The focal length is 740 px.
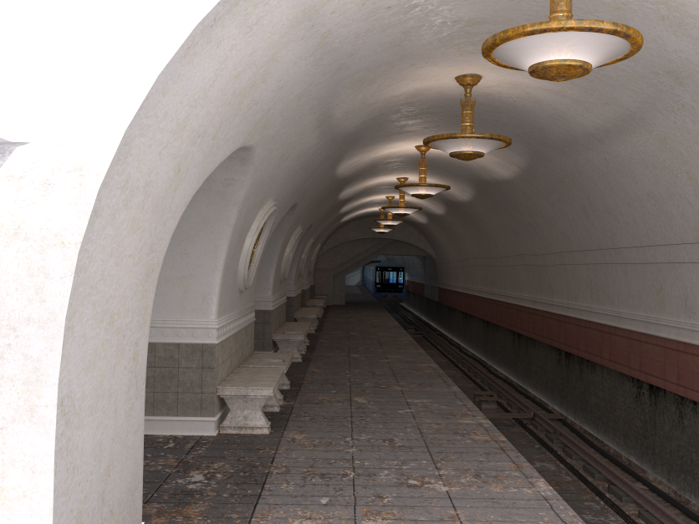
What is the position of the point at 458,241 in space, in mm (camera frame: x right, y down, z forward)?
(3658, -673, 24785)

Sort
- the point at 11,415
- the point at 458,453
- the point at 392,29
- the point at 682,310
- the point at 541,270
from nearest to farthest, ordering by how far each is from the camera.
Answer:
the point at 11,415 → the point at 392,29 → the point at 458,453 → the point at 682,310 → the point at 541,270

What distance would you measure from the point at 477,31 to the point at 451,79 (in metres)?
1.77

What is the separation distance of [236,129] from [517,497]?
3.64 meters

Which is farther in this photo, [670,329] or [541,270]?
[541,270]

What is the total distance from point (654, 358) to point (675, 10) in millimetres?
5755

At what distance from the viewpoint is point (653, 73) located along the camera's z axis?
676cm

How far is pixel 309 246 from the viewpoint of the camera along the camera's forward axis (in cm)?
2115

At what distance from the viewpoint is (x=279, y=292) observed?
51.1 feet

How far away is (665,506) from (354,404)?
4.00 metres

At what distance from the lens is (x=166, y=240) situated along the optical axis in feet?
17.0

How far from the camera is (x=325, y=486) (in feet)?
20.1

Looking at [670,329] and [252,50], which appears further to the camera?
[670,329]

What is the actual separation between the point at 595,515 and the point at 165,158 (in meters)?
7.17

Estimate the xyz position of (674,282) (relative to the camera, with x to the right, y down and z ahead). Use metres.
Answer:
(4.11, 0.26, 9.33)

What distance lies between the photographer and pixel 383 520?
5344 millimetres

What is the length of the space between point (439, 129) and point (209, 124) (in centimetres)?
733

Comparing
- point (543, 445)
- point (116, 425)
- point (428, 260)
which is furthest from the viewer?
point (428, 260)

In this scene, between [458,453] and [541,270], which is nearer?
[458,453]

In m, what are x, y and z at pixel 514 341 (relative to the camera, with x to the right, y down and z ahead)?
(4.18, 2.01, 18.71)

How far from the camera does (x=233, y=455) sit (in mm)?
7096

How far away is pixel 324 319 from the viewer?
25020 millimetres

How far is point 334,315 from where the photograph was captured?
27221 mm
